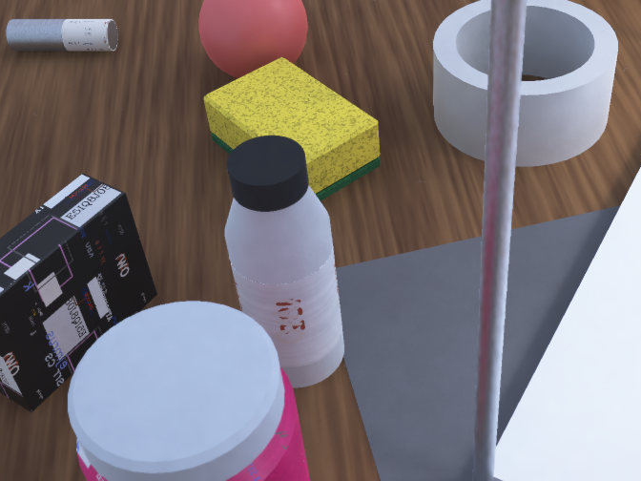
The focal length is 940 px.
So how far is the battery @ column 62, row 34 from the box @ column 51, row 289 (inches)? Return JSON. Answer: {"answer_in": 11}
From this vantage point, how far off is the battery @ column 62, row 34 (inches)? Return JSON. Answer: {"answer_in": 25}
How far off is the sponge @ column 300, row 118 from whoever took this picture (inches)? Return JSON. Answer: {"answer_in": 20}
